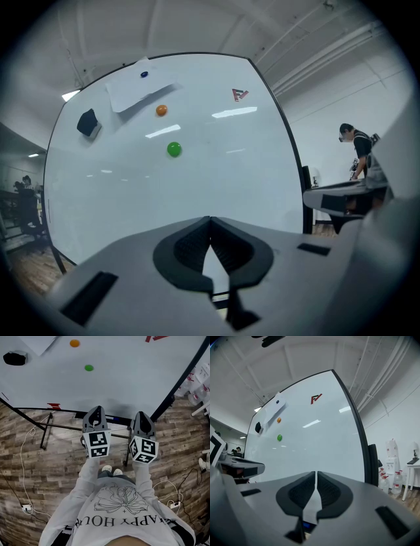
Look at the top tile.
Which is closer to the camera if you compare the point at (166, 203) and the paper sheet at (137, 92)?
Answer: The point at (166, 203).
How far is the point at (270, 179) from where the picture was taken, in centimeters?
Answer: 22.7 centimeters.
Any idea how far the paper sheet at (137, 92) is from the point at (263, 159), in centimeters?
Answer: 43.3 centimeters.
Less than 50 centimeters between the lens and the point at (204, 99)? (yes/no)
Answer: Yes.
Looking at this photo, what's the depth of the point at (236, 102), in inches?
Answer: 10.2 inches.
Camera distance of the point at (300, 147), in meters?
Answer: 1.726 meters.
